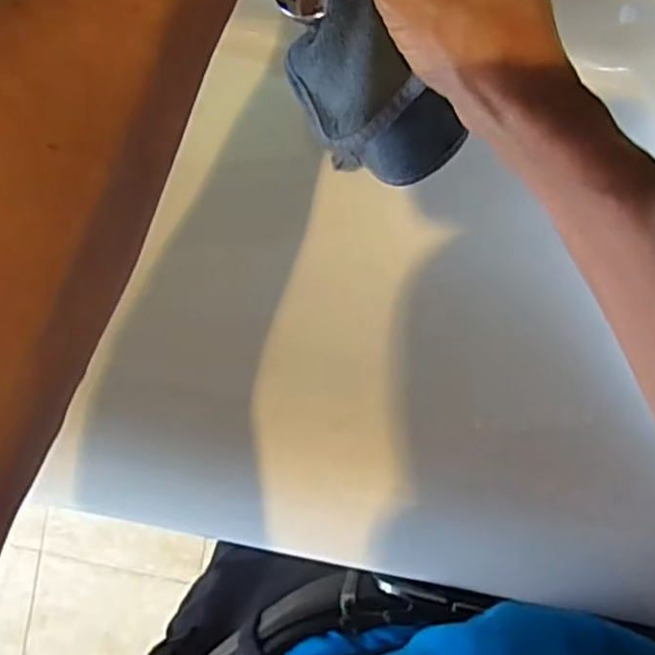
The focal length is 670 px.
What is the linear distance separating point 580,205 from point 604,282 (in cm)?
3.4

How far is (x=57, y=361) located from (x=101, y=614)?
137.6cm

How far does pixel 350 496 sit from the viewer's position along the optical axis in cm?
37.7

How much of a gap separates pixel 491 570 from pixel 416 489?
2.03 inches

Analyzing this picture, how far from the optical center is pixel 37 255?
134 mm

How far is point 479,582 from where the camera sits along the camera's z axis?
1.195ft

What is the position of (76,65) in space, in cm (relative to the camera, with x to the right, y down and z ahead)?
(-5.3, -5.6, 13.8)

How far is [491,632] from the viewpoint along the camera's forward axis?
279 mm

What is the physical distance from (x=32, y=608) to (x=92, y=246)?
1.493 metres

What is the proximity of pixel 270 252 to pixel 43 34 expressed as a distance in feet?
1.113

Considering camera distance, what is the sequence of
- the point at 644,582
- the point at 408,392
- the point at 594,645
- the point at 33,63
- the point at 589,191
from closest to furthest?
the point at 33,63
the point at 589,191
the point at 594,645
the point at 644,582
the point at 408,392

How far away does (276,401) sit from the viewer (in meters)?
0.386

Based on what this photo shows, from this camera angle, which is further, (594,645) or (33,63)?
(594,645)

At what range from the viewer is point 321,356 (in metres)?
0.399

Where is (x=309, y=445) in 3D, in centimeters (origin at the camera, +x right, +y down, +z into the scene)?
(-0.8, 5.6, 38.1)

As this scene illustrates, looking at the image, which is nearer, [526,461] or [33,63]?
[33,63]

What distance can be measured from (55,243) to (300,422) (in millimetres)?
259

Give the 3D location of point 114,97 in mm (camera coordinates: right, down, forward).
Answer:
(-46, -50, 142)

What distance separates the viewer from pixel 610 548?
35.1cm

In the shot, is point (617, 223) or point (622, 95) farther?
point (622, 95)

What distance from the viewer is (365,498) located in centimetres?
37.7

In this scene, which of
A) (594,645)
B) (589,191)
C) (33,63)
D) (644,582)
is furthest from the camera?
(644,582)

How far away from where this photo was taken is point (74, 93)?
137mm
